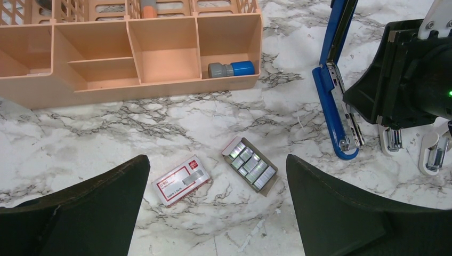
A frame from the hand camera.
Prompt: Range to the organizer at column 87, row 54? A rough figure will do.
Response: roughly 0.31 meters

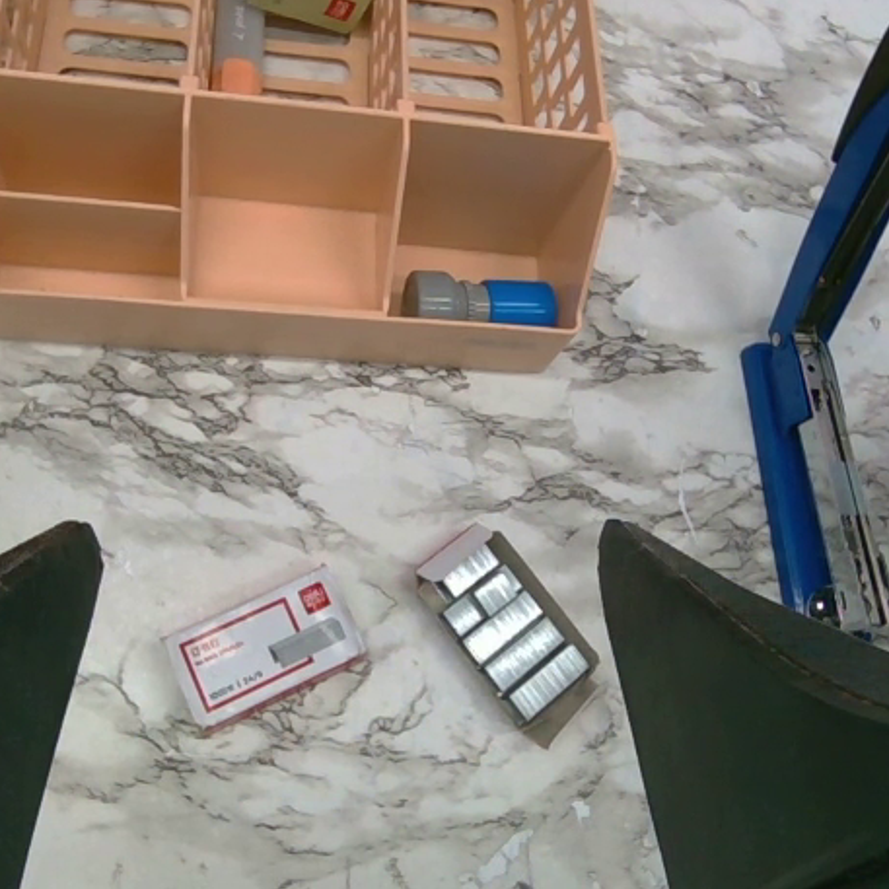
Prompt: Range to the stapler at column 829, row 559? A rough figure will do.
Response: roughly 0.36 meters

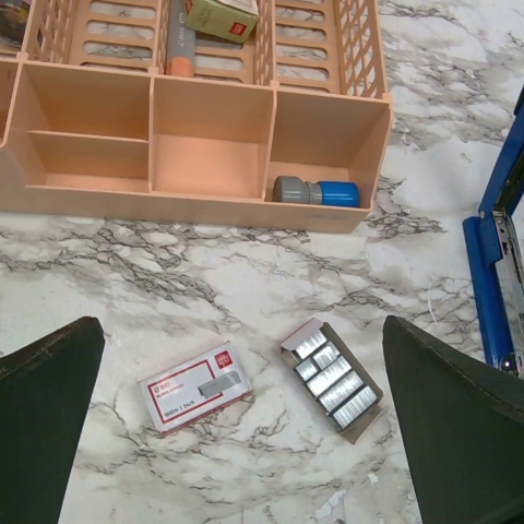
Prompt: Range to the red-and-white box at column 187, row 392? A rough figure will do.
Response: roughly 0.31 meters

